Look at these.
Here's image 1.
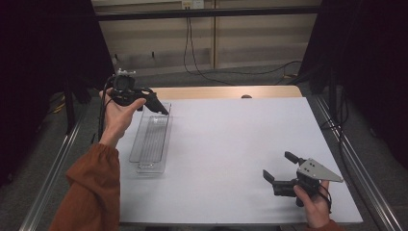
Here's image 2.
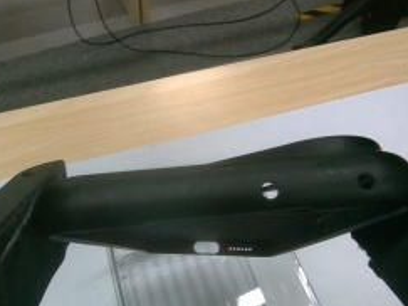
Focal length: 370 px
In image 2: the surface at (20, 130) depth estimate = 35.9 cm
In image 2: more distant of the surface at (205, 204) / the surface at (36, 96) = the surface at (36, 96)
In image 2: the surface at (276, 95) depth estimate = 41.7 cm
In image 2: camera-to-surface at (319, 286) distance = 27.1 cm
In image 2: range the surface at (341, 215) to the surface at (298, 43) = 164.1 cm
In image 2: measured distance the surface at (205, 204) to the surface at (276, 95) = 35.8 cm
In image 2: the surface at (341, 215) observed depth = 7.9 cm
